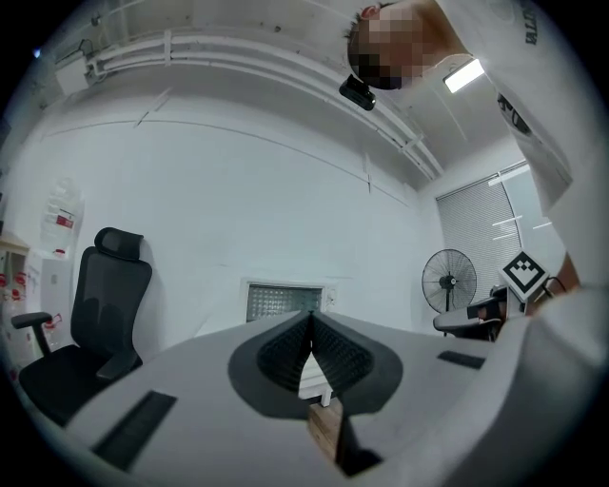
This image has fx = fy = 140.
the depth at point (311, 240)?
[a] 2228 millimeters [b] 1061 millimeters [c] 506 millimeters [d] 241 millimeters
[b] 1061 millimeters
the depth at point (290, 266)?
[a] 521 millimeters [b] 956 millimeters
[b] 956 millimeters
the depth at point (363, 291)?
[a] 2525 millimeters [b] 536 millimeters [c] 1163 millimeters
[c] 1163 millimeters
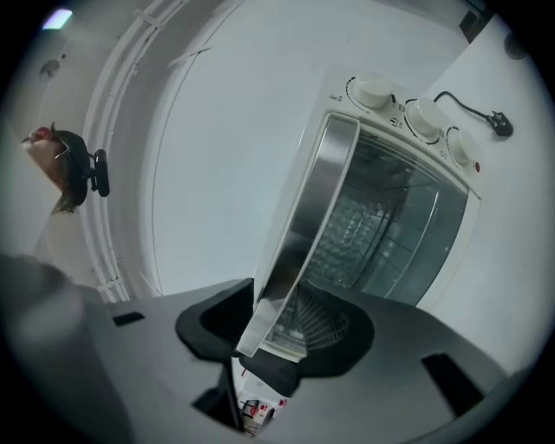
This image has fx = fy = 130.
the depth at point (378, 120)?
[a] 84 millimeters [b] 117 millimeters
[a] 84 millimeters
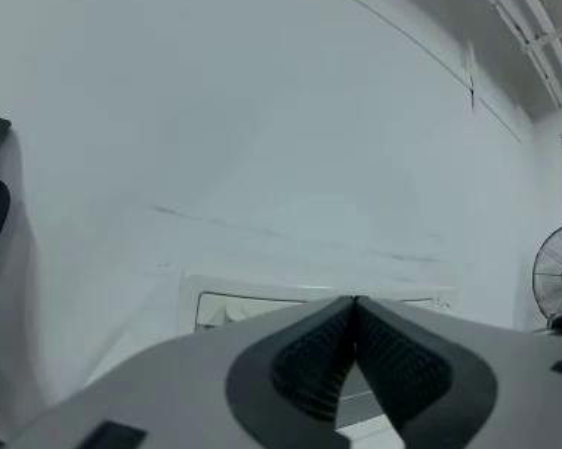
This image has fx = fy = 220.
the depth at the oven at (235, 309)?
[a] 63 millimeters [b] 226 millimeters [c] 119 millimeters
[b] 226 millimeters
